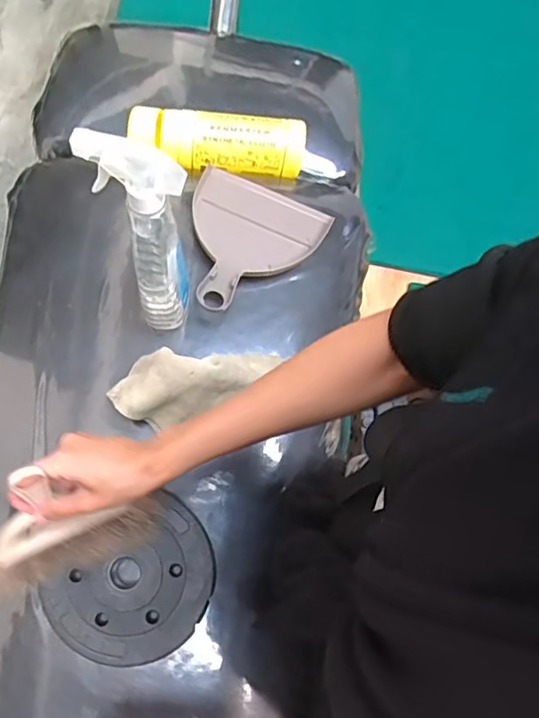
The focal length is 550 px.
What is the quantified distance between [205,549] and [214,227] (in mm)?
369

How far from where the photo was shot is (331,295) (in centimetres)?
69.9

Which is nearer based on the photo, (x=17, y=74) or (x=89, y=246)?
(x=89, y=246)

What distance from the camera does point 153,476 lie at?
0.41 m

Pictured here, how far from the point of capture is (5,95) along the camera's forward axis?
1.50m

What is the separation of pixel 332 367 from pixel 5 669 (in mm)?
444

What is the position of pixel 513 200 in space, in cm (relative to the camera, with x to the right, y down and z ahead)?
(69.9, -44.3, 180.3)

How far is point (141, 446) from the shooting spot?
1.412 feet

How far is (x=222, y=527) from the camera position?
56.5 cm

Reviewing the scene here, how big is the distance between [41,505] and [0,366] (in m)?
0.27

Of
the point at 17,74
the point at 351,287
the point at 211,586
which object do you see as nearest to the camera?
the point at 211,586

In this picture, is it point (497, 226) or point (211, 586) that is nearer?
point (211, 586)

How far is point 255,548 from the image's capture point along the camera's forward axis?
1.871ft

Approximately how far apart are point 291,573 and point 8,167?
1330 mm

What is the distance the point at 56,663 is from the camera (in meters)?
0.50

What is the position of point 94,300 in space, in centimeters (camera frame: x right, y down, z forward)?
(-20.7, -6.6, 63.5)

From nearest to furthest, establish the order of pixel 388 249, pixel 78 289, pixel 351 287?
1. pixel 78 289
2. pixel 351 287
3. pixel 388 249

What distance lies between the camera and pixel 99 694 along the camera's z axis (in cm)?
50.6

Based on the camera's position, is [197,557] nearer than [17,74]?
Yes

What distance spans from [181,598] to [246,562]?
3.30 inches

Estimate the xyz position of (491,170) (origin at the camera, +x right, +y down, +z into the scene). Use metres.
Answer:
(0.620, -0.520, 1.773)

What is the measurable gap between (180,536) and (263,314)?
0.28 metres

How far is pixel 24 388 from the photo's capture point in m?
0.62
